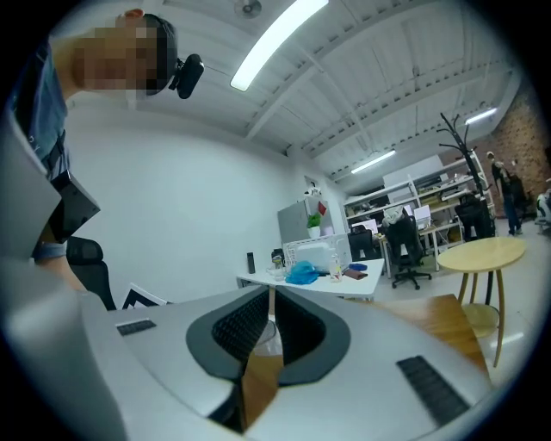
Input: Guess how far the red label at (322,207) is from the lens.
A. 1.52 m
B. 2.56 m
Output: A
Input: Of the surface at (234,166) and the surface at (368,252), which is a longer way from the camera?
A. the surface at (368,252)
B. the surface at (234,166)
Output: A
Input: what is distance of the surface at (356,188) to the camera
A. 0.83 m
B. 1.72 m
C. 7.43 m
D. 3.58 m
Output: D
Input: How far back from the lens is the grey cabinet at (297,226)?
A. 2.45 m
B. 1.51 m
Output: B
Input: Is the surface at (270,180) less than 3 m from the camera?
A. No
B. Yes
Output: B
